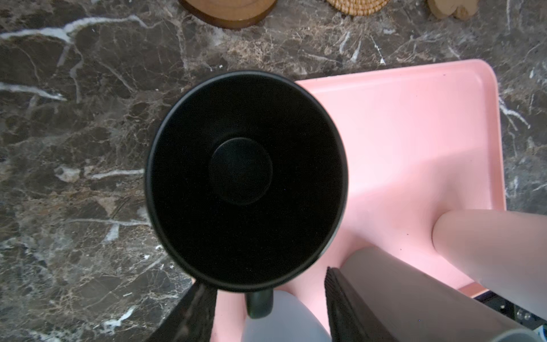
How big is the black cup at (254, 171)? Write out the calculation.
Actual span ≈ 8.2 cm
Endpoints: (175, 261), (317, 101)
Span in the image = √((317 - 175)² + (261 - 101)²) = 214 px
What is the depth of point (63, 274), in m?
0.157
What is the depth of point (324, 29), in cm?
19.7
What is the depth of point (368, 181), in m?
0.213
